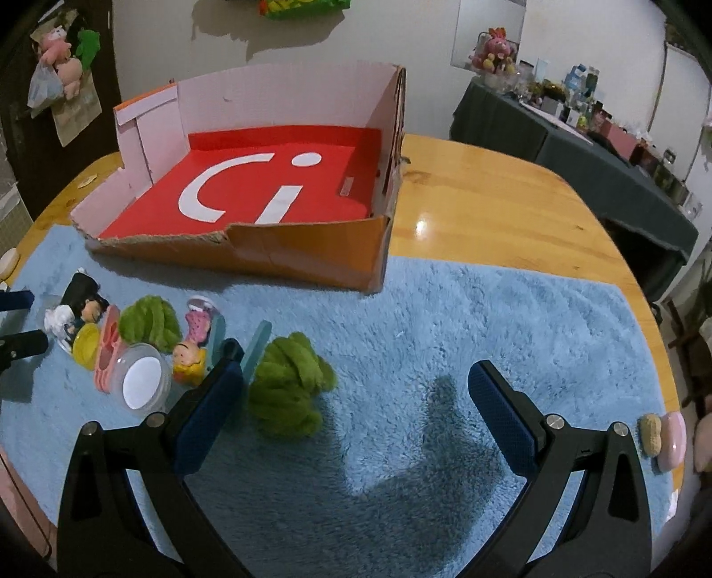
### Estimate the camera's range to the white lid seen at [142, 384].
about 11.2 cm

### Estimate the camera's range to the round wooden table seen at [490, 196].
about 24.7 cm

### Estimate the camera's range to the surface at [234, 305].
about 15.0 cm

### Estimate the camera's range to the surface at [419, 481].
about 9.7 cm

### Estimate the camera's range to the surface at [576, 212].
about 25.1 cm

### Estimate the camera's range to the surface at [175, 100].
about 21.4 cm

